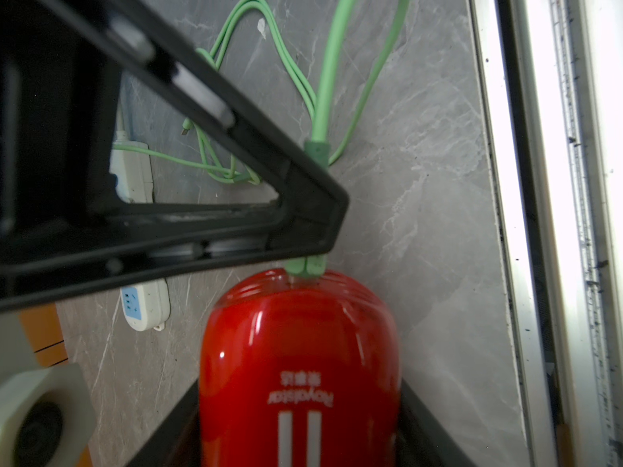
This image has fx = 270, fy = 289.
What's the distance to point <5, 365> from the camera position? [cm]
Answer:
7.5
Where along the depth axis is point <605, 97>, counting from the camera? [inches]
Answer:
4.7
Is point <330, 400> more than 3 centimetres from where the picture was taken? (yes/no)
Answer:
yes
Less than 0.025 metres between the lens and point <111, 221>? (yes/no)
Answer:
no
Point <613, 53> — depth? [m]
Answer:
0.116
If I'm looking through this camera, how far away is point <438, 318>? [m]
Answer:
0.163
